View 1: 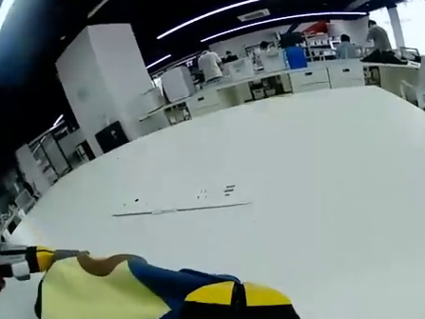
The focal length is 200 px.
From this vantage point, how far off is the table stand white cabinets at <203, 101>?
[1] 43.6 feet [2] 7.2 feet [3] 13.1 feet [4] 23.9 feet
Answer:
2
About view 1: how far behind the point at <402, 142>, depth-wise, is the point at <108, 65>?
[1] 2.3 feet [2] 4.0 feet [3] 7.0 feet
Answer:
3
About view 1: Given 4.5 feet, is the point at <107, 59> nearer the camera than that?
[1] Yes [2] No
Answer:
2
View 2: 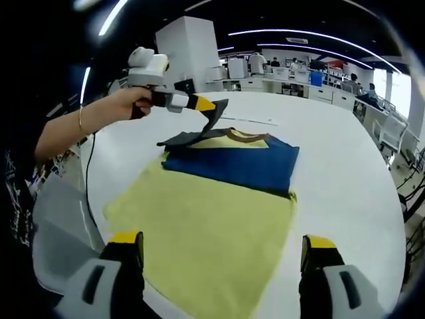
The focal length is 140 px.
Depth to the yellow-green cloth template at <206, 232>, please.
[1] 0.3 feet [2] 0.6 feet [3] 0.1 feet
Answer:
2
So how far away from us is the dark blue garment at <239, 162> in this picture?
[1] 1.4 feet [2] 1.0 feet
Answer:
2
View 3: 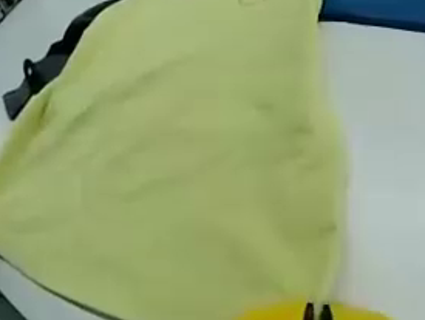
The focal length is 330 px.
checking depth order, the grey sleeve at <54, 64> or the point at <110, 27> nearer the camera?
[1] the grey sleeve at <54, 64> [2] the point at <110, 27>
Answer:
2
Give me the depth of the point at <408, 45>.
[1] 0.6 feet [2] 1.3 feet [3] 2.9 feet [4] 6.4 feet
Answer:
1
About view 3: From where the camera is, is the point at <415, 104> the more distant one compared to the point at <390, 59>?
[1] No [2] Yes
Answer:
1
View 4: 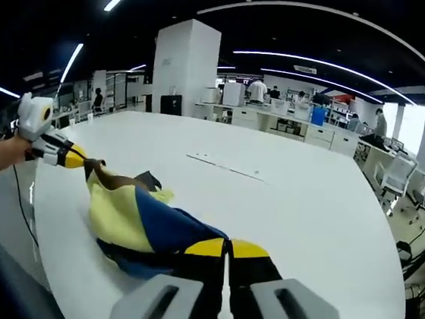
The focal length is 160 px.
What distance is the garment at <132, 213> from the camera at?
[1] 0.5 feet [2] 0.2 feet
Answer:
1
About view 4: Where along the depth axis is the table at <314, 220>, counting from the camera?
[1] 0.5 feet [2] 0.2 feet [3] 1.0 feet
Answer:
3
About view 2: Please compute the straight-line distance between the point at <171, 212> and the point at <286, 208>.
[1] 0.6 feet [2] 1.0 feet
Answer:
1
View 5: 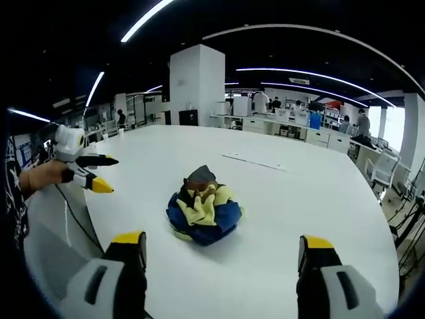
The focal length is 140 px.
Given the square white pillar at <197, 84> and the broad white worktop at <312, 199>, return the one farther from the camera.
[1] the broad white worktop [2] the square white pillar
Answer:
2
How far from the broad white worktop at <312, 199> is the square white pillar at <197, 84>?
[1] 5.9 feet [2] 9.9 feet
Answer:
2
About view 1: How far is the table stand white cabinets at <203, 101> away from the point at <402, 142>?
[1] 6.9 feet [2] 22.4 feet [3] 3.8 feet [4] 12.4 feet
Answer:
1
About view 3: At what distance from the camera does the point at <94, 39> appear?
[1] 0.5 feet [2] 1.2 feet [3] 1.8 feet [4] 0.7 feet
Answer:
2
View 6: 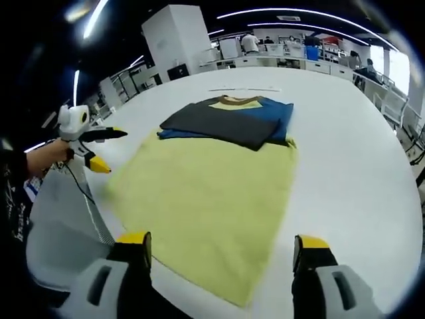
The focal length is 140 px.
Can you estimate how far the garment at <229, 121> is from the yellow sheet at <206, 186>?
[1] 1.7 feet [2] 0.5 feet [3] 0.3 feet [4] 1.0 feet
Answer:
2
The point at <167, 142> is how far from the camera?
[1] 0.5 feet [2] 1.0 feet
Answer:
2
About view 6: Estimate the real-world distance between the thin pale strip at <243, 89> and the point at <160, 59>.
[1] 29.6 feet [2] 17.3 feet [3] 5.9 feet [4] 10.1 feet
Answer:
4
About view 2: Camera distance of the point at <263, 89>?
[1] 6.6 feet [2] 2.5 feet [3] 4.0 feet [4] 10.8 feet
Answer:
1
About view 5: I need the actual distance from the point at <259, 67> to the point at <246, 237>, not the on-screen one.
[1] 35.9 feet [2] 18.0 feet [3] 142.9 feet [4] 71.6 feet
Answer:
2
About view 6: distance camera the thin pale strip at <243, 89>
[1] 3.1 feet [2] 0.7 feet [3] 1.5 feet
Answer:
3
